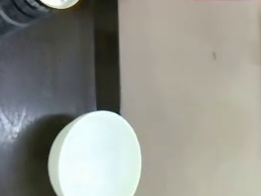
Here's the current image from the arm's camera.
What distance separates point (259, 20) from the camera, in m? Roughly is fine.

0.77 meters

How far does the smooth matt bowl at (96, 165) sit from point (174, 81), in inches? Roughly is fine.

9 inches

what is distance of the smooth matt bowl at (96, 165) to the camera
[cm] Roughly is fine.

37 centimeters

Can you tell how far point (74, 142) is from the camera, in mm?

348 millimeters

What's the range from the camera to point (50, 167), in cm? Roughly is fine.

34 centimeters

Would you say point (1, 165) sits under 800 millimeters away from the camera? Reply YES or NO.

YES

